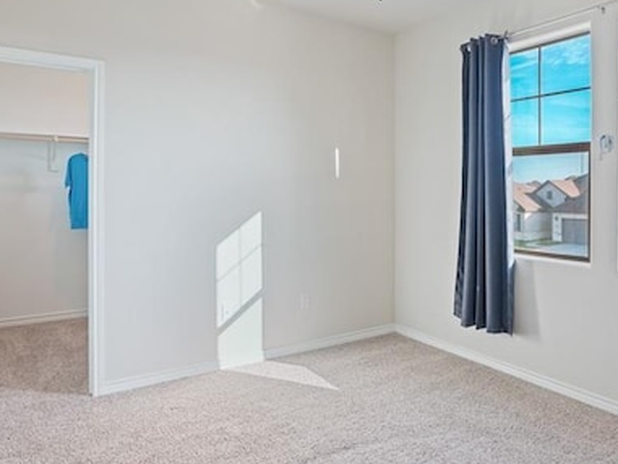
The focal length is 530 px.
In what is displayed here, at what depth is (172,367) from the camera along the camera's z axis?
380 centimetres

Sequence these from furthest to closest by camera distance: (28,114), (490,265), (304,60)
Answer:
(28,114), (304,60), (490,265)

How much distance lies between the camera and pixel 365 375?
3713mm

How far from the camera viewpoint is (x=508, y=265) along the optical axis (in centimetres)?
349

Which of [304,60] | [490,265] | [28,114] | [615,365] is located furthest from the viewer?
[28,114]

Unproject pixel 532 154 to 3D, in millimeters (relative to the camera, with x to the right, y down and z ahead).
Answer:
(1548, -530, 3458)

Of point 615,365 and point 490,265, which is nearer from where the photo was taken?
point 615,365

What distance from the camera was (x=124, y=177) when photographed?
3546mm

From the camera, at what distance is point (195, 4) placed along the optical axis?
3.68 meters

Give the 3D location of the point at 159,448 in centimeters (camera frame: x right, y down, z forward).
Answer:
(-71, 105, 282)

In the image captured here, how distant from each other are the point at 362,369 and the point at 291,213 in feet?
4.22

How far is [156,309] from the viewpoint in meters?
3.72

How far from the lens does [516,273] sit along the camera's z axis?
3.52 m

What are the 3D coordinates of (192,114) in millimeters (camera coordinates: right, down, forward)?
(-789, -818, 3738)

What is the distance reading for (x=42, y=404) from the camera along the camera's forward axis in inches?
135

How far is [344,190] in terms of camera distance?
4.44 m

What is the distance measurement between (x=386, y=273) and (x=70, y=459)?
2748 millimetres

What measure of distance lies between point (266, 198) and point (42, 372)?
75.0 inches

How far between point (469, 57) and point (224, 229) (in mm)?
2158

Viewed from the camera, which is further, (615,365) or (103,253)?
(103,253)

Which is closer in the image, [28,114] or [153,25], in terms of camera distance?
[153,25]

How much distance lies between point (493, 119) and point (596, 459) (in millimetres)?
2101

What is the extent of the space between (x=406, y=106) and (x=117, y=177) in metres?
2.37
